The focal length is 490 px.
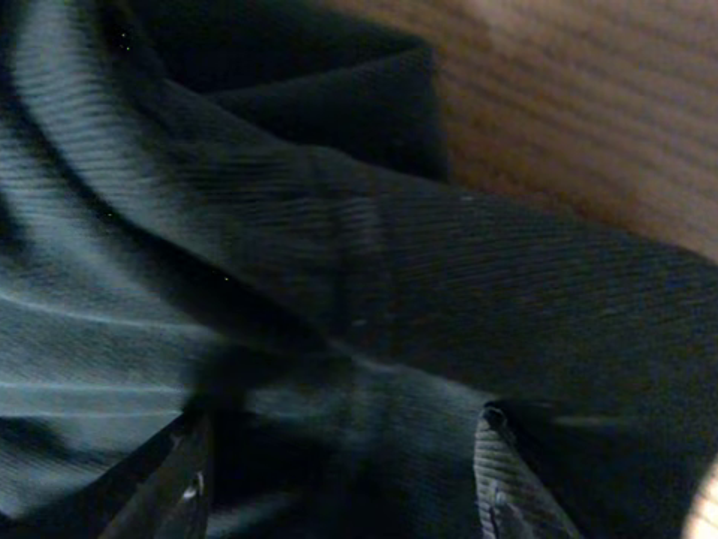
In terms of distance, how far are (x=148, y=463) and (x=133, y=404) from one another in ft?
0.110

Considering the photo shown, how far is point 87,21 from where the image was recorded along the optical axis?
7.2 cm

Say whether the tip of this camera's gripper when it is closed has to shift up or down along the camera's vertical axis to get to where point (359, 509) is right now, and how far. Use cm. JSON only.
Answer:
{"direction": "down", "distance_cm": 2.1}

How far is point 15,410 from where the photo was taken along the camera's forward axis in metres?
0.101

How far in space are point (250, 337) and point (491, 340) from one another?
44 mm

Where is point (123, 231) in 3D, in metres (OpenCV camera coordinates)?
(-0.040, -0.006, 0.080)

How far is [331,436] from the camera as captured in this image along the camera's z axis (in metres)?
0.103

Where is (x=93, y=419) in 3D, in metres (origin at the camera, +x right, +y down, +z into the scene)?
(-0.057, 0.032, 0.102)

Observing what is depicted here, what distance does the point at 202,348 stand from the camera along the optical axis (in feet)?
0.298

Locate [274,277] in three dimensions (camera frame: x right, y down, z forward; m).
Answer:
(-0.015, 0.001, 0.084)

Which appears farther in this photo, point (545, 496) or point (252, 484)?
point (252, 484)

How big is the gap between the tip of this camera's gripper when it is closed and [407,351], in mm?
23

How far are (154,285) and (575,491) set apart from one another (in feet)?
0.233

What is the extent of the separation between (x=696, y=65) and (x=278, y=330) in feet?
0.269

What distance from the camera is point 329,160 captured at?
82 millimetres

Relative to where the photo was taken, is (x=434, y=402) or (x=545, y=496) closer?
(x=545, y=496)

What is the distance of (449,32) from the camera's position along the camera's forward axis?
0.083m

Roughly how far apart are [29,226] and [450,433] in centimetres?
8.8

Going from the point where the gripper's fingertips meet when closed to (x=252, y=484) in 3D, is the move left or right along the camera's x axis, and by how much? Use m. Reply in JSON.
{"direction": "left", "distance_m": 0.021}

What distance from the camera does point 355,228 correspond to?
83 mm

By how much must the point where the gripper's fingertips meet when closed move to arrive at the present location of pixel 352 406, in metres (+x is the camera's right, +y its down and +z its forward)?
(0.001, -0.006, 0.005)

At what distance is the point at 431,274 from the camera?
86 mm

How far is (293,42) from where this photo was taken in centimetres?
8.5

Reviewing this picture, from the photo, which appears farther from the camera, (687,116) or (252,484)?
(252,484)

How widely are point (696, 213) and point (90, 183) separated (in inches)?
4.08
